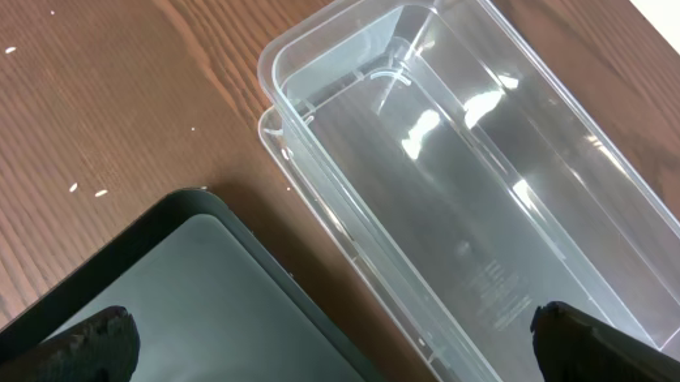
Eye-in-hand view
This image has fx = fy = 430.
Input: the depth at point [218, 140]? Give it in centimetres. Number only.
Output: 30.1
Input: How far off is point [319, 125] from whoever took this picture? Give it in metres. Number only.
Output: 0.313
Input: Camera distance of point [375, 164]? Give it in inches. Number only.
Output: 12.4
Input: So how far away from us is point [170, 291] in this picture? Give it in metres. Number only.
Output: 0.274
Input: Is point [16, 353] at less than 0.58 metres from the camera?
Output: Yep
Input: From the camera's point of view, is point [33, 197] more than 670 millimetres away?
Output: Nope
